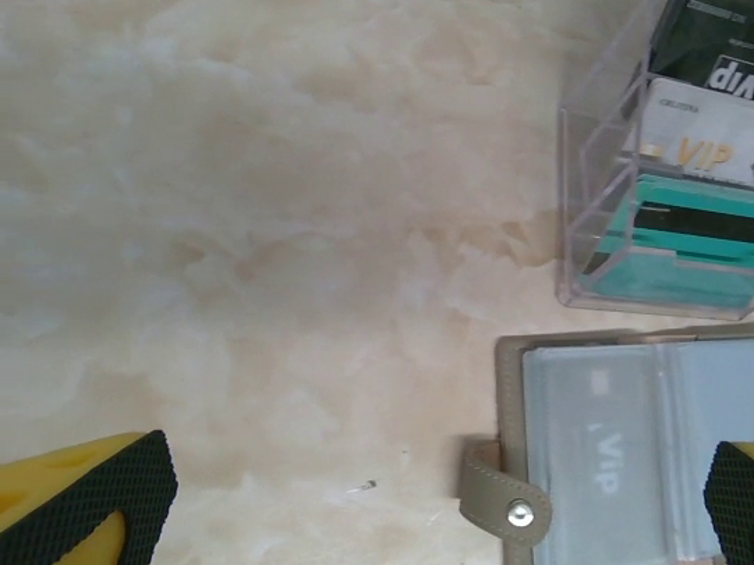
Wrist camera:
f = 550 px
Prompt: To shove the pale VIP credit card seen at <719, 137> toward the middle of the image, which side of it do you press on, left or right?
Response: right

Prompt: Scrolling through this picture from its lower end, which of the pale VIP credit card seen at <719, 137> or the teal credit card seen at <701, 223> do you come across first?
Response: the teal credit card

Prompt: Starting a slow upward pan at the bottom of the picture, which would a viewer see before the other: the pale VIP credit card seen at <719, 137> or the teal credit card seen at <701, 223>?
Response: the teal credit card

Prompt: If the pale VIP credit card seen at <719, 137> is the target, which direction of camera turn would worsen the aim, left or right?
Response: left

